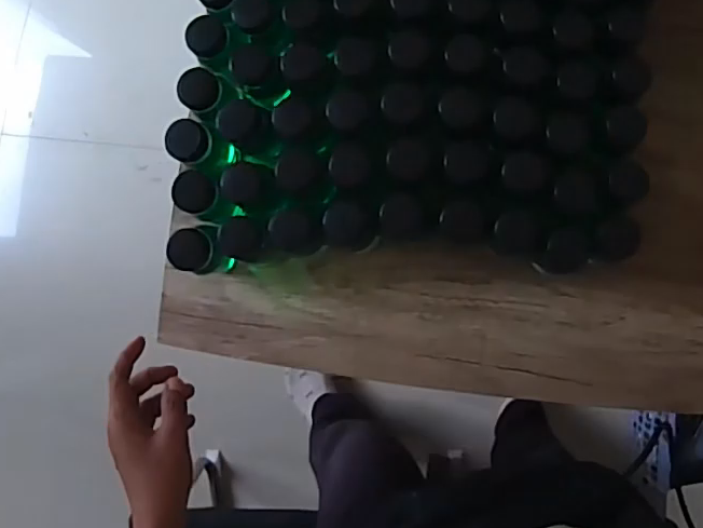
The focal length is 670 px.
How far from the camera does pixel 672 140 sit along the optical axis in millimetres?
530

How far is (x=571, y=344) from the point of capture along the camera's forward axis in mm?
536

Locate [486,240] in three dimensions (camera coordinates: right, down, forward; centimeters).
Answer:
(9.6, -1.7, 46.5)

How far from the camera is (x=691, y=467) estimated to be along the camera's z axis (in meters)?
0.943

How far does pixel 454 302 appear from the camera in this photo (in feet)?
1.818

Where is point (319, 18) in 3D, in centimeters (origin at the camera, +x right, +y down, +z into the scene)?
(-2.7, -18.3, 47.7)

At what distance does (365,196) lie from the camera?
0.472m

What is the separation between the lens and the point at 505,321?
544 millimetres

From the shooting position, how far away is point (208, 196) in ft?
1.647

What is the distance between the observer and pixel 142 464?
0.453 meters

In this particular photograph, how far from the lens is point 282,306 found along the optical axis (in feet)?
1.860

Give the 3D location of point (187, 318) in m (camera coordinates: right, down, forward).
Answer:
(-0.145, 0.048, 0.574)
